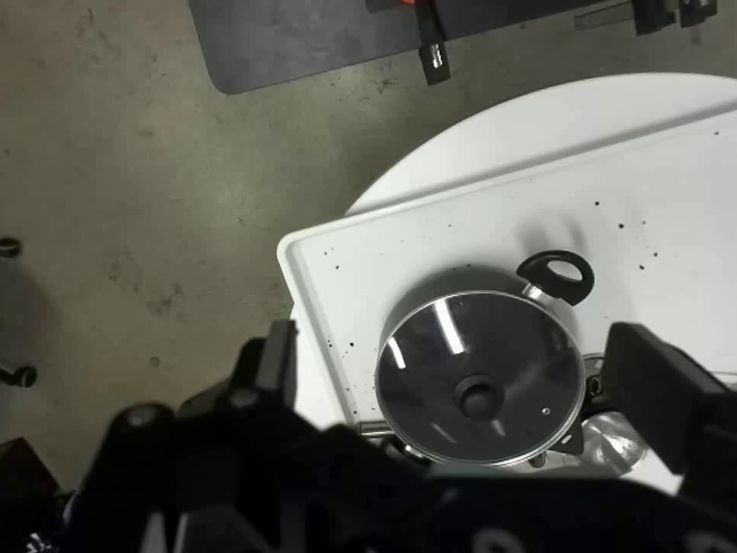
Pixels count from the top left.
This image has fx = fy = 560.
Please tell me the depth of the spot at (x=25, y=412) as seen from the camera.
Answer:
1.883 m
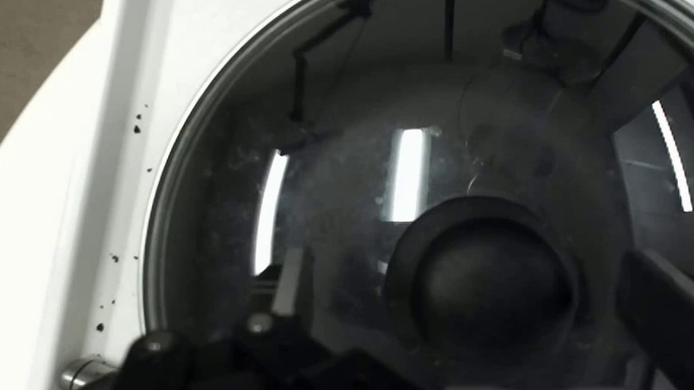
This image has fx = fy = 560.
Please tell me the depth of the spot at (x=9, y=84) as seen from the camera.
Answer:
1.175 m
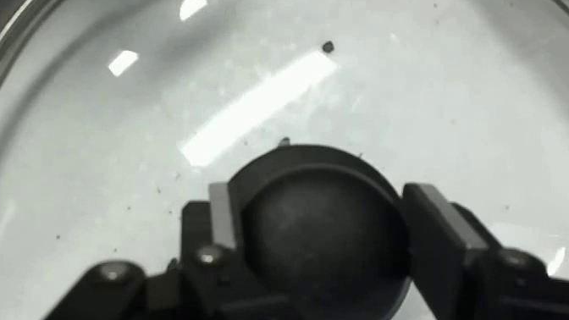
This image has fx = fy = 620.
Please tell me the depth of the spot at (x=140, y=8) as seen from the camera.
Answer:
0.251 m
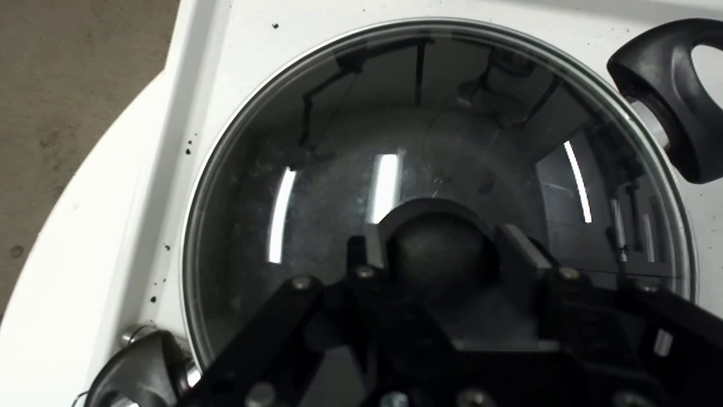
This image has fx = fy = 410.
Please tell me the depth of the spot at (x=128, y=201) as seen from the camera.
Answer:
0.340 m
